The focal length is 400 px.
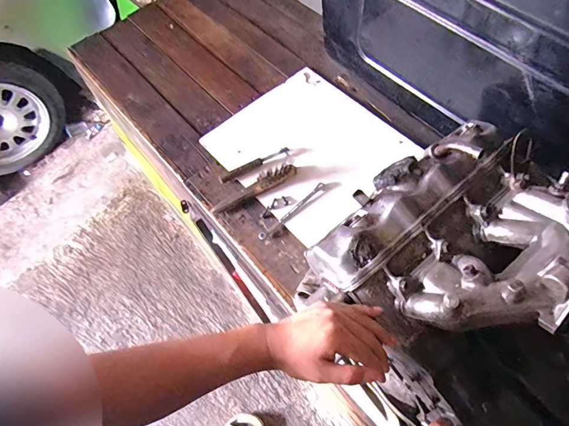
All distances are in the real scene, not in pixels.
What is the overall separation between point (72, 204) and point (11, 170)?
0.35 m

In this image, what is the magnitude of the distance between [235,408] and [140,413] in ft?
3.14

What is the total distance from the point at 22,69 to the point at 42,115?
0.22 metres

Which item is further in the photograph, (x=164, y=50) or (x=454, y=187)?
(x=164, y=50)

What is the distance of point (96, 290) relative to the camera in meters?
1.49

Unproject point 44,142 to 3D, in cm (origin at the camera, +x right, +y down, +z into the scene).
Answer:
(-110.9, -32.7, 185.3)

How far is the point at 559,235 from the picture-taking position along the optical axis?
1.429ft

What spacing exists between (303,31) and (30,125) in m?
1.30

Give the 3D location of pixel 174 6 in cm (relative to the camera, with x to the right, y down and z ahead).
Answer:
(-33.5, -62.9, 121.3)

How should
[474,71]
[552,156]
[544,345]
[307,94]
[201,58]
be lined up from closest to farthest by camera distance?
[544,345] < [552,156] < [474,71] < [307,94] < [201,58]

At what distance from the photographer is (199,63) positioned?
1.15 m

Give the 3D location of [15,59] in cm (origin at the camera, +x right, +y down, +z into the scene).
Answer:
(-103.7, -59.3, 154.2)

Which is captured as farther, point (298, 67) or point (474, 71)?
point (298, 67)

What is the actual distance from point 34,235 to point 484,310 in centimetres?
182.2

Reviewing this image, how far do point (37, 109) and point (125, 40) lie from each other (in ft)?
2.70

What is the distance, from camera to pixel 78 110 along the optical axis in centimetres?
203.5

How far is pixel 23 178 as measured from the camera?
1.83 m

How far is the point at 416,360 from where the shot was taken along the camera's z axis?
0.46 metres

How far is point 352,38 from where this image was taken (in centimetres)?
96.0

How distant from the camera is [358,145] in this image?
2.990ft

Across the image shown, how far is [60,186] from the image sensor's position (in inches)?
71.55

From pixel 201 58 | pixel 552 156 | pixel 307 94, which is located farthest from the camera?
pixel 201 58

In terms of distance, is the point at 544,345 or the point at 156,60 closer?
the point at 544,345
